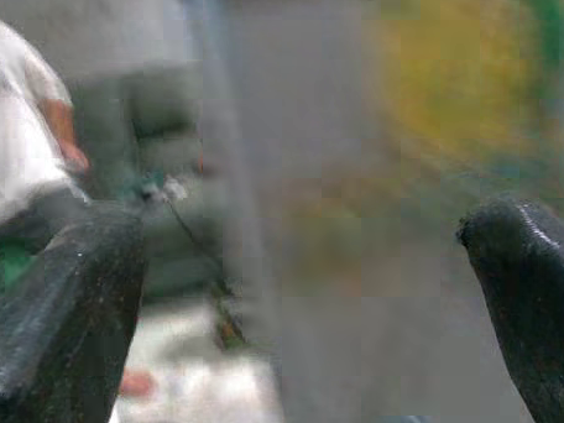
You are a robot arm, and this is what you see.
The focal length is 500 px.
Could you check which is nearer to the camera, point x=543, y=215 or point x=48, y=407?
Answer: Point x=48, y=407.
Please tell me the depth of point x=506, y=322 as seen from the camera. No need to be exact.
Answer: About 0.09 m.
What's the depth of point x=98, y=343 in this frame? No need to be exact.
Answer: About 0.07 m.
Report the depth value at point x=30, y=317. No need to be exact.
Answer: About 0.06 m.
